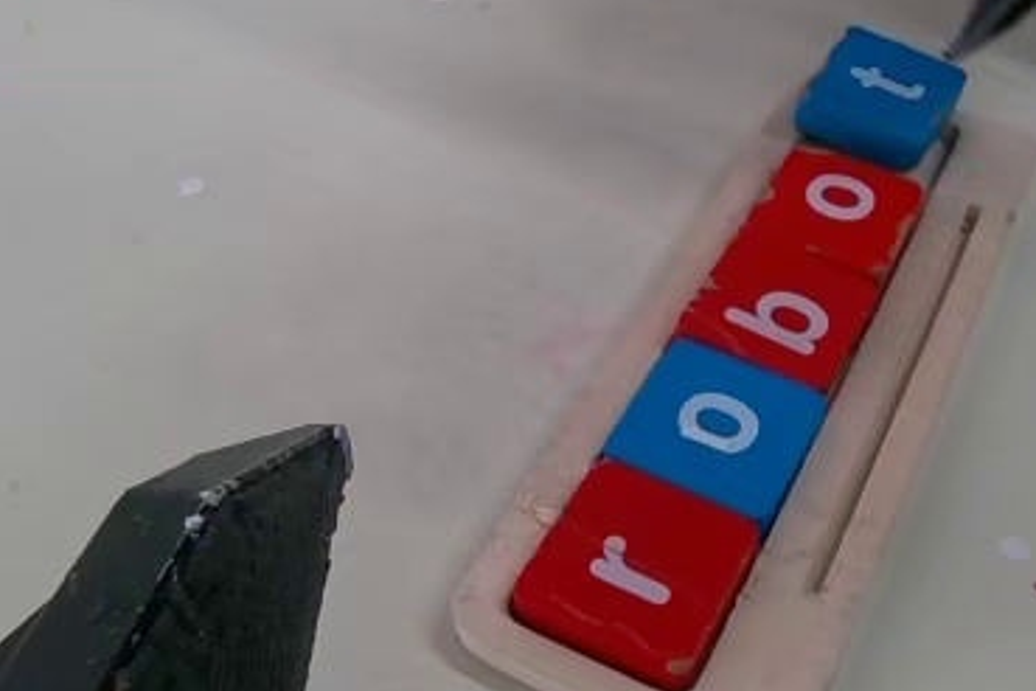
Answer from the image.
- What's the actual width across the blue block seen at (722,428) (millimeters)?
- Best guess: 32 millimeters.
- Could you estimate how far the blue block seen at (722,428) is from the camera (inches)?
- Close to 7.8 inches.
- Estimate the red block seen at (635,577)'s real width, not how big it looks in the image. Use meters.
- Probably around 0.031 meters.
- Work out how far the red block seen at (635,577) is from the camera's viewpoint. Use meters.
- It's about 0.179 meters away.
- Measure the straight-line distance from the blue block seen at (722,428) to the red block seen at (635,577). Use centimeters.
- Around 3.4 centimeters, point to point.
